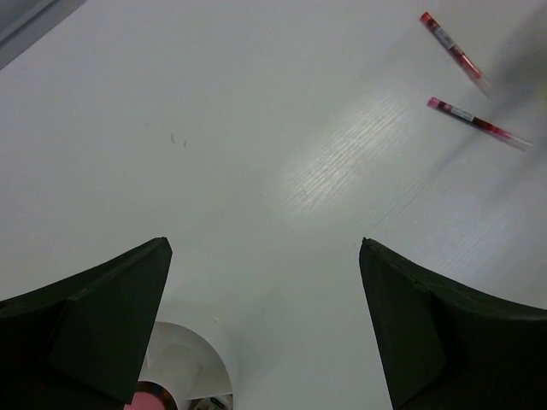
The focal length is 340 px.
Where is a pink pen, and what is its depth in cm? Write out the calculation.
Pixel: (438, 104)
Edges: (429, 100), (528, 147)
Apparent size = √((528 − 429)² + (147 − 100)²) = 110 px
Real size ≈ 14.3 cm
Distance = focal length × real size / apparent size = 340 × 14.3 / 110 = 44.2 cm
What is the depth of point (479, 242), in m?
0.42
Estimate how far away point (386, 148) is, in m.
0.42
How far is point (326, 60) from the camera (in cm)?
43.5
